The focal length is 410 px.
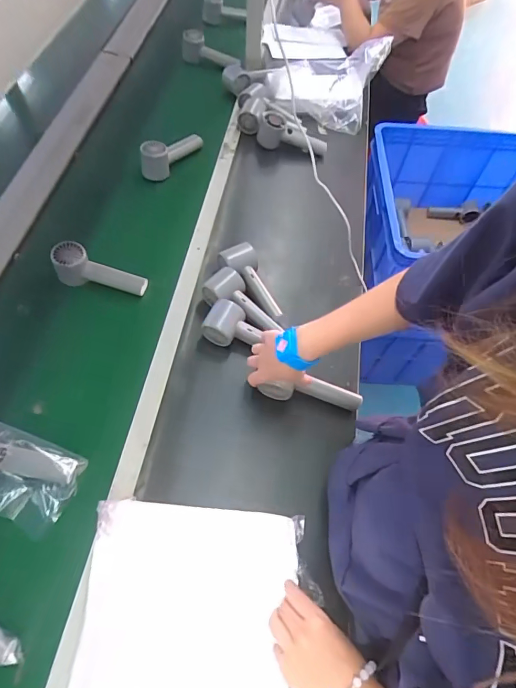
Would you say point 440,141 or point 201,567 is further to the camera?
point 440,141

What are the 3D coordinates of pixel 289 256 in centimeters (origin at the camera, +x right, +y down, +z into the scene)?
(6.1, -17.2, 79.7)

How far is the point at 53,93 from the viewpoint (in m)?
1.08

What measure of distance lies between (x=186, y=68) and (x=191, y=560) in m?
1.13

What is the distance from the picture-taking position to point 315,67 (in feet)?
3.15

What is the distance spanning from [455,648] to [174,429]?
443mm

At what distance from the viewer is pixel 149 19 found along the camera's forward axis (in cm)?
91.3

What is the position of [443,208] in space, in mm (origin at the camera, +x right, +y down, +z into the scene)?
(575, -419, 1259)

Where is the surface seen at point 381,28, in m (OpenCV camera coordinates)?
(0.314, -0.801, 1.033)

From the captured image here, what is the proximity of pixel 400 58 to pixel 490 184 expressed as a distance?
1.426ft

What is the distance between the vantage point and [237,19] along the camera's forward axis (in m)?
1.13

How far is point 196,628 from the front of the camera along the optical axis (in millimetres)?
499

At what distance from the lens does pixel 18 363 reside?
706mm

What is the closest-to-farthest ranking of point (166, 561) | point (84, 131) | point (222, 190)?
point (166, 561), point (222, 190), point (84, 131)

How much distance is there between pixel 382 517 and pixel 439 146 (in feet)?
3.61

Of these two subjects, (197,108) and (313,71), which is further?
(197,108)

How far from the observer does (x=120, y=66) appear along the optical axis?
1.02m

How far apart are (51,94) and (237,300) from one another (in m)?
0.89

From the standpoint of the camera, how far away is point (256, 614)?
1.683 feet

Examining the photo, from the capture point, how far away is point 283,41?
1061 mm

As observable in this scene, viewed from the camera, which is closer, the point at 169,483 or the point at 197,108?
the point at 169,483

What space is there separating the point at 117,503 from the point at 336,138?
0.89 m

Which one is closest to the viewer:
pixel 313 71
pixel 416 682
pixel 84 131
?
pixel 416 682
